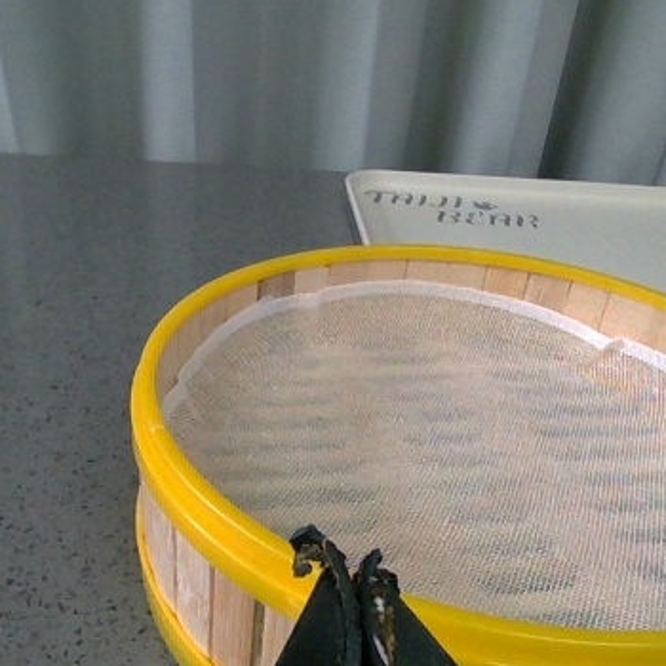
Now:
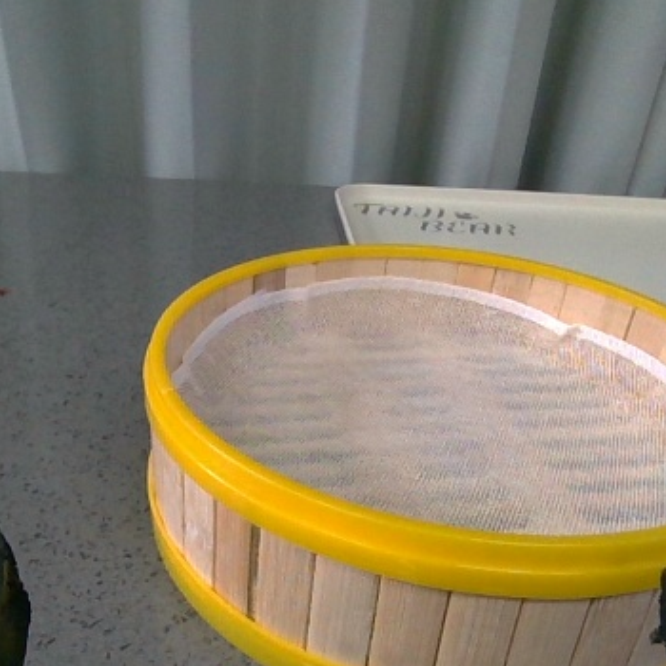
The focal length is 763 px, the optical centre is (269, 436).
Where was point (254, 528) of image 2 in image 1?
[257, 603]
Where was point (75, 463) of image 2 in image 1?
[56, 492]
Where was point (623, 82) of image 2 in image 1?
[654, 63]
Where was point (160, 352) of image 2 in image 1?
[151, 377]
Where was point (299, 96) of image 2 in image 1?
[308, 75]
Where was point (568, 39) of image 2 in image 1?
[596, 15]
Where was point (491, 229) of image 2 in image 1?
[512, 220]
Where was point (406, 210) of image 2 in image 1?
[421, 198]
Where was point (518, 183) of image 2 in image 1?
[540, 167]
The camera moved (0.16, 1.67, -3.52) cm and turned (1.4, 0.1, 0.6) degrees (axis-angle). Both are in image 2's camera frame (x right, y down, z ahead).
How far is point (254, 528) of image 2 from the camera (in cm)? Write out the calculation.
Match in image 1: (257, 603)
Lens distortion: small
With the camera's turn undone = (257, 603) rotated by (-1.4, -0.1, -0.6) degrees = (257, 623)
Shift in y = 623 - 528 = 95 px
Pixels from centre = 623 - 436 = 187 px
Depth = (focal length · move down - pixels from centre · move ahead) / shift = (763 · 1.67 - 187 · (-3.52)) / 95 = (1274.21 - (-658.24)) / 95 = 1932.45 / 95 = 20.3 cm
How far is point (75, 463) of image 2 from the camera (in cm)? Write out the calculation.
Match in image 1: (56, 492)
Lens distortion: small
With the camera's turn undone = (56, 492) rotated by (-1.4, -0.1, -0.6) degrees = (55, 513)
Shift in y = 513 - 463 = 50 px
Pixels from centre = 513 - 436 = 77 px
Depth = (focal length · move down - pixels from centre · move ahead) / shift = (763 · 1.67 - 77 · (-3.52)) / 50 = (1274.21 - (-271.04)) / 50 = 1545.25 / 50 = 30.9 cm
